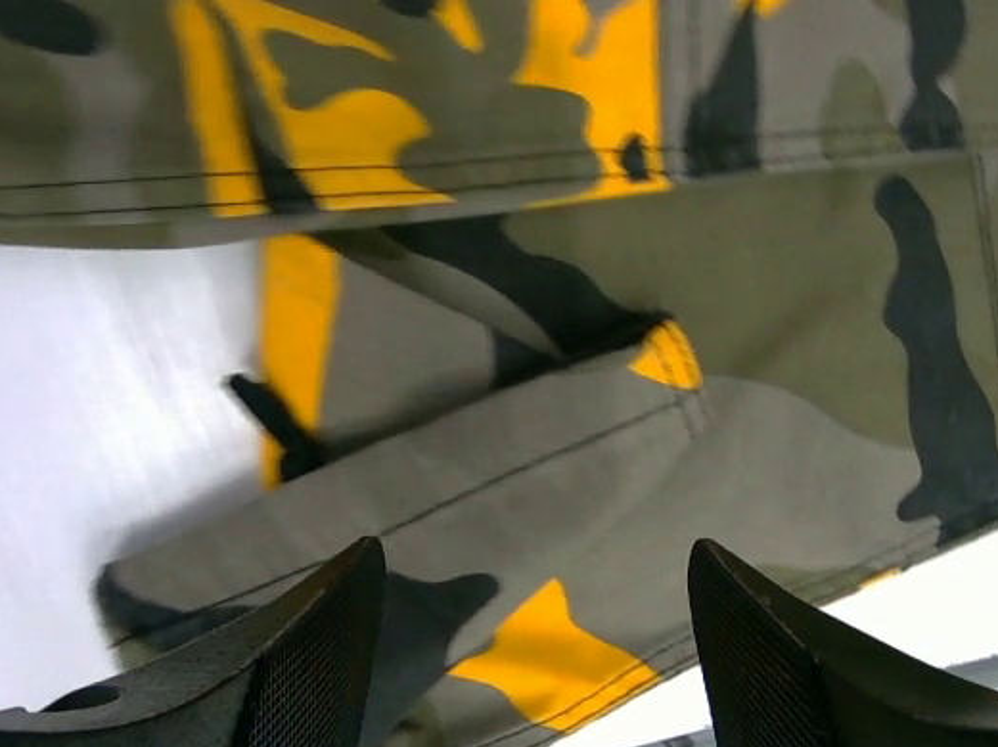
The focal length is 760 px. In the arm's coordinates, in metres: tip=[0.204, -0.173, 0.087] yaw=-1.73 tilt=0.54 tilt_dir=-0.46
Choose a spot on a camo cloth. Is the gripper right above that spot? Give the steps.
Camo cloth: at (782, 278)
Spot straight below the gripper: (498, 454)
Error right in the image ~ 0.084 m
Error up in the image ~ 0.044 m
Image right, in the arm's axes = (cos(yaw), sin(yaw)) = (cos(-1.73), sin(-1.73)) = (-0.159, -0.987)
Image up, in the arm's axes = (-sin(yaw), cos(yaw)) = (0.987, -0.159)
Move = error right * image right + error up * image up = 0.084 * (-0.159, -0.987) + 0.044 * (0.987, -0.159) = (0.030, -0.090) m
Target = tip + move = (0.204, -0.173) + (0.030, -0.090) = (0.234, -0.263) m
Length of the move = sqrt(0.030**2 + (-0.090)**2) = 0.095 m
Lined up (within 0.02 m)? 0.095 >= 0.02, so no
